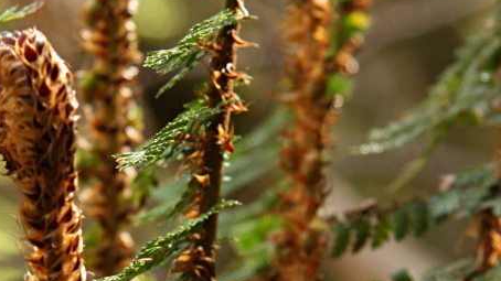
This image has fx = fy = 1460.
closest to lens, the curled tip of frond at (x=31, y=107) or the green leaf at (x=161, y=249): the curled tip of frond
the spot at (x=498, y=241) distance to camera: 77.2 cm
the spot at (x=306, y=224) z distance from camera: 77.8 cm
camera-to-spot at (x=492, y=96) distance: 85.3 cm
